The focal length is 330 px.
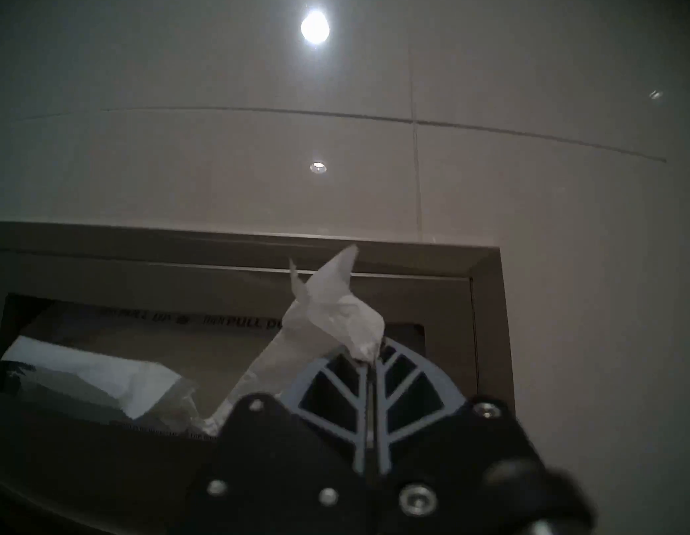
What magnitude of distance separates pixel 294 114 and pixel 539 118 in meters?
0.24

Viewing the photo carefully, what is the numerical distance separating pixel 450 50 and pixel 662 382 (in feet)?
1.24

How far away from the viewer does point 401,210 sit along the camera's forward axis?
0.25 metres

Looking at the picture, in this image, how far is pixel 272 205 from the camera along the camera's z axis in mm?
246

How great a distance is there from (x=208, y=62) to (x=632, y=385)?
1.562 feet

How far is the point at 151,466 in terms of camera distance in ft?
0.62

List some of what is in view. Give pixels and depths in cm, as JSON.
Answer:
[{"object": "dispenser", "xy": [227, 245], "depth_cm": 22.8}, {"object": "toilet seat cover", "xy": [333, 318], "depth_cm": 12.6}]

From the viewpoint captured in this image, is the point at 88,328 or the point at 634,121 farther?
the point at 634,121

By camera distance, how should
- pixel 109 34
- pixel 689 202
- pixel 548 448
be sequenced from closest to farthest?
1. pixel 548 448
2. pixel 689 202
3. pixel 109 34

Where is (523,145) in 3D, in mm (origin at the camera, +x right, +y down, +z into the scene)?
(164, -112, 273)

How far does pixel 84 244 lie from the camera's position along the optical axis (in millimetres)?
226

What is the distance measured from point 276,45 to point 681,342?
1.568 ft

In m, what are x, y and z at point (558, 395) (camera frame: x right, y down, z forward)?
(0.149, 0.091, 0.205)

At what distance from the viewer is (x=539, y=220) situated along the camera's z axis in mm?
248

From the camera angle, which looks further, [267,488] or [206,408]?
[206,408]

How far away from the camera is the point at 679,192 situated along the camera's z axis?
10.45 inches

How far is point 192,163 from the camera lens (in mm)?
258

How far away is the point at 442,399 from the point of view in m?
0.08
